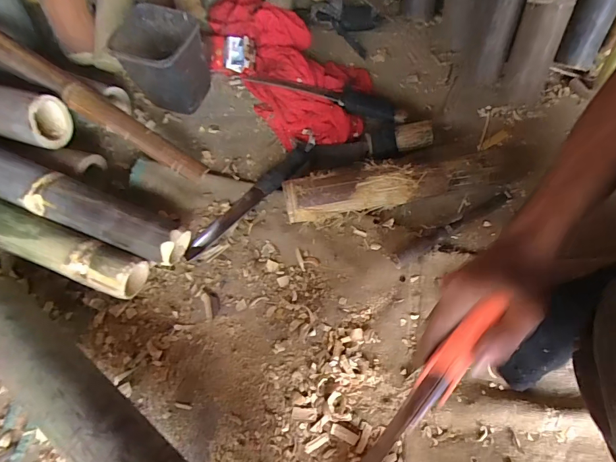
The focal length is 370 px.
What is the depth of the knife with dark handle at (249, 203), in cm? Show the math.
Edge pixels: (183, 256), (313, 144)
True size: about 27.4 cm
Apparent size = sqrt((313 - 183)^2 + (256 - 144)^2) = 172 px
Distance = focal length * true size / apparent size = 370 * 27.4 / 172 = 58.9 cm
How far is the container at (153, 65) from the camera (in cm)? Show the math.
Edge pixels: (161, 5), (161, 108)
True size: about 17.2 cm
Apparent size = 108 - 5 = 103 px
Distance = focal length * true size / apparent size = 370 * 17.2 / 103 = 61.8 cm
